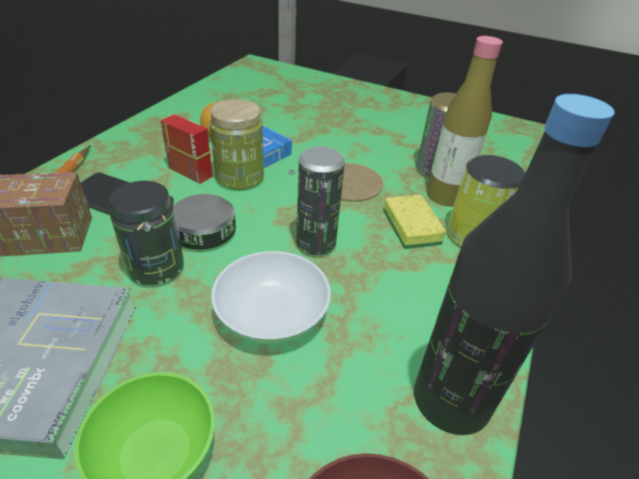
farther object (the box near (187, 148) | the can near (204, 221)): the box
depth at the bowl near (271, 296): 53 cm
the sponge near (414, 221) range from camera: 62 cm
